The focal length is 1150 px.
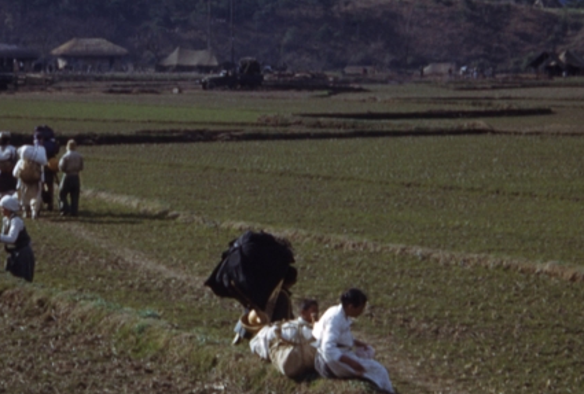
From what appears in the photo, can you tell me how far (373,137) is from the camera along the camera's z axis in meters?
42.6

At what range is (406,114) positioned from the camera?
52.2 meters

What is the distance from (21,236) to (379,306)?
4746 mm

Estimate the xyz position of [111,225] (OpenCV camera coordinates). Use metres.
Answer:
(-3.32, 0.54, 21.20)

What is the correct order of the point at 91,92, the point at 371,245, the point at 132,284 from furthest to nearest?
the point at 91,92 > the point at 371,245 > the point at 132,284

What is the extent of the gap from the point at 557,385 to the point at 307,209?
12167mm

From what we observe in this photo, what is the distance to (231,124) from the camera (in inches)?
1852

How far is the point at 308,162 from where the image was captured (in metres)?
32.9

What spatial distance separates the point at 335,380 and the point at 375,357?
1.39m

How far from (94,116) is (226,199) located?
26965 mm

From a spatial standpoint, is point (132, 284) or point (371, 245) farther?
point (371, 245)

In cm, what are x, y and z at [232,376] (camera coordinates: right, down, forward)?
(-58, 175, 1139)

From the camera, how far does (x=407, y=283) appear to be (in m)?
16.0

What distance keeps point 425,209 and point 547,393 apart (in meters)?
12.8

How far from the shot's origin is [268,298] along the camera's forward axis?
12.0 metres

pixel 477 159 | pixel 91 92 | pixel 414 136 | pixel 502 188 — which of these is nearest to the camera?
pixel 502 188

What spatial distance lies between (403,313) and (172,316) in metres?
2.79

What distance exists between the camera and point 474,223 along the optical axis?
21666mm

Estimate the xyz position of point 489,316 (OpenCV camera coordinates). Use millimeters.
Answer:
(2327, 1404, 14110)

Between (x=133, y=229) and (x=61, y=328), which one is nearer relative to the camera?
(x=61, y=328)

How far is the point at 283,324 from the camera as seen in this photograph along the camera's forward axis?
1119cm

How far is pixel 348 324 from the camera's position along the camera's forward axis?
10798mm

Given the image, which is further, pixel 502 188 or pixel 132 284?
pixel 502 188
